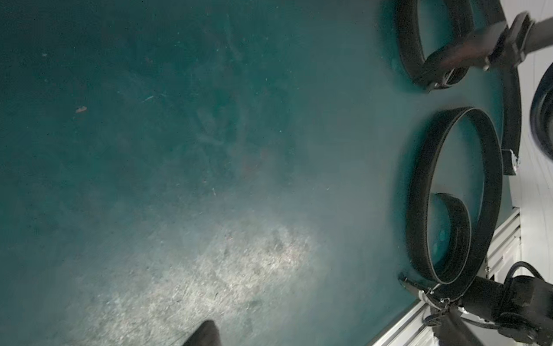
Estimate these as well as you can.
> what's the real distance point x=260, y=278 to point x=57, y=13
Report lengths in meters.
Roughly 0.239 meters in a straight line.
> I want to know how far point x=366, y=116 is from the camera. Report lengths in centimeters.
35.1 centimeters from the camera.
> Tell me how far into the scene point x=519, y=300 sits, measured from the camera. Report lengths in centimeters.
Roughly 38.0 centimeters from the viewpoint.
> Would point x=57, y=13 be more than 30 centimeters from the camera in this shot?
No
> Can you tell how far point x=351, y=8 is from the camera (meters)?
Around 0.331 meters.
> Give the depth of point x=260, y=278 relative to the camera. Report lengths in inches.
11.3 inches.
